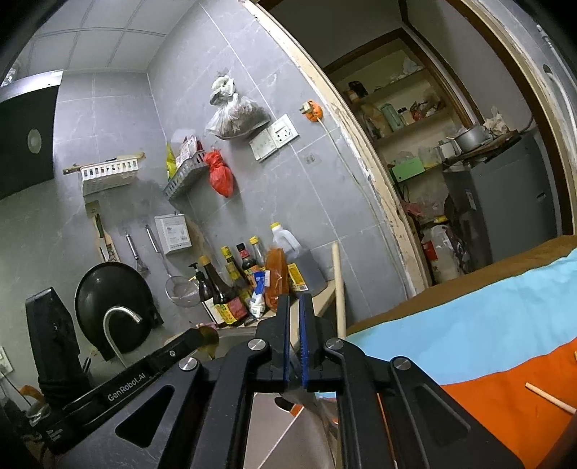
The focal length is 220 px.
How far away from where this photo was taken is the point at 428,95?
127.5 cm

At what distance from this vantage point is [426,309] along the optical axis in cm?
30.1

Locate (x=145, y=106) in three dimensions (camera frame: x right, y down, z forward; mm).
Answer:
(-817, -773, 875)

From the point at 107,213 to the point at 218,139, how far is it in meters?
0.533

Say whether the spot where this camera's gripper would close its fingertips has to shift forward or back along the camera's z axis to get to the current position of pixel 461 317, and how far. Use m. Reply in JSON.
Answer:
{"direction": "forward", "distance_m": 0.098}

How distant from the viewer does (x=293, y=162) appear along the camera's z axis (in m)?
0.664

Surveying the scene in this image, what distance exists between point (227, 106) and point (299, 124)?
0.841ft

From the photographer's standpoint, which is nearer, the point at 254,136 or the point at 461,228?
the point at 254,136

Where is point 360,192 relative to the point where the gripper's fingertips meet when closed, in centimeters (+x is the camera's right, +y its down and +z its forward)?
(20.0, -18.2, 46.8)

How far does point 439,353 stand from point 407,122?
1.838 metres

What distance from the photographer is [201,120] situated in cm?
79.0

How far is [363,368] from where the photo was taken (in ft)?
0.217

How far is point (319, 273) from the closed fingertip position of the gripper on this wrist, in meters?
0.561

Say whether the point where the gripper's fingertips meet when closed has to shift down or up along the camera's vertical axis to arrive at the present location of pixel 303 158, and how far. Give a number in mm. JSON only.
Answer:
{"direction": "up", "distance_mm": 296}

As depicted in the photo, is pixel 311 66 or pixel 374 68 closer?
pixel 311 66

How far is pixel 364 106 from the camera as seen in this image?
1.536 meters

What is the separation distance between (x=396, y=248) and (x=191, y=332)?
1.923 feet

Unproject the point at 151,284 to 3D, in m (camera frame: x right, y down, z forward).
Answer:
(-0.527, 0.155, 0.718)

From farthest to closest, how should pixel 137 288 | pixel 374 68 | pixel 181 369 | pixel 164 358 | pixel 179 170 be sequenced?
pixel 374 68 → pixel 179 170 → pixel 137 288 → pixel 164 358 → pixel 181 369

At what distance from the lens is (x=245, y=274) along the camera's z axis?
2.746ft

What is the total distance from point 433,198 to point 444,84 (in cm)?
98.2

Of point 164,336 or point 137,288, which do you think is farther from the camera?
point 164,336

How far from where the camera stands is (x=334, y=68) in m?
1.474

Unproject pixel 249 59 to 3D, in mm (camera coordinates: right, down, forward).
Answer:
(-149, -674, 596)

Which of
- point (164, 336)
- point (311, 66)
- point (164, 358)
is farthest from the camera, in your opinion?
point (164, 336)

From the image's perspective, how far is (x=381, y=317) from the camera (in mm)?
368

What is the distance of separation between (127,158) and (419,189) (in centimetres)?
195.3
